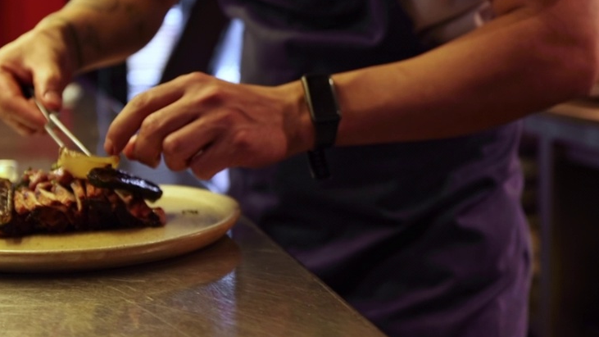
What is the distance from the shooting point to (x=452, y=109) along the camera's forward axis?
111 centimetres

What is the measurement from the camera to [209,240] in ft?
2.98

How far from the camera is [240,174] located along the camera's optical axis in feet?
4.97

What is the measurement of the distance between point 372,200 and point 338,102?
291mm

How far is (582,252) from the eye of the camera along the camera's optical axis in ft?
8.31

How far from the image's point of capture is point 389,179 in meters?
1.30

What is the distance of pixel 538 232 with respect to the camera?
2750mm

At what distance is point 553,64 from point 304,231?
45 centimetres

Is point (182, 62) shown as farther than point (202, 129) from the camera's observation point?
Yes

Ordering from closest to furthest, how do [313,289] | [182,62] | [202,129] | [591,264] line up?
[313,289] < [202,129] < [591,264] < [182,62]

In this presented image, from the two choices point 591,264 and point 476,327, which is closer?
point 476,327

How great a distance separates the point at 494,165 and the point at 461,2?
0.80ft

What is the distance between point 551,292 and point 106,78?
2.91m

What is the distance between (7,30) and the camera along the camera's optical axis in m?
4.79

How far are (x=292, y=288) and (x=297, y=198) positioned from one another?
0.59 metres

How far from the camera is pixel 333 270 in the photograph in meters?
1.31

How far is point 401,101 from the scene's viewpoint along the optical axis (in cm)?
107

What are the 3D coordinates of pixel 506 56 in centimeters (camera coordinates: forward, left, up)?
(110, -25, 13)

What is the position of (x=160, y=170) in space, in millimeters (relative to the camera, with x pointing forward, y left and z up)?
(1454, 225, -4)

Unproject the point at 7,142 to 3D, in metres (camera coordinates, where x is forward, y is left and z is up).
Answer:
(1.80, 0.59, 0.05)

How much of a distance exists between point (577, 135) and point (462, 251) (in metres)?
1.21

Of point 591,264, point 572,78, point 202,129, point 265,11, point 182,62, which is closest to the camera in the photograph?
point 202,129

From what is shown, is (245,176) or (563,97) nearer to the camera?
(563,97)
